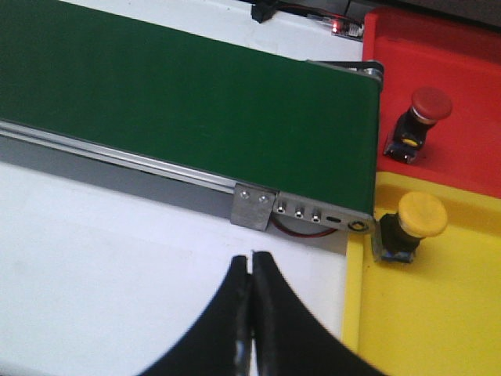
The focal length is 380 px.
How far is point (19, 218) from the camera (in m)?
0.341
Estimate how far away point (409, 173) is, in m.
0.372
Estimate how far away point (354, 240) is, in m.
0.337
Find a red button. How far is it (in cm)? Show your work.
Position in the image: (432, 103)
Edges: (412, 103), (452, 103)
Span in pixels = 452 - 412 = 40 px
Actual span ~ 3.7 cm
Distance from the camera = focal length * actual span / span in pixels = 380 * 3.7 / 40 = 35.1 cm
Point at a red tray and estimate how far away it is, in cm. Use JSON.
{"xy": [423, 51], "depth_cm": 51.4}
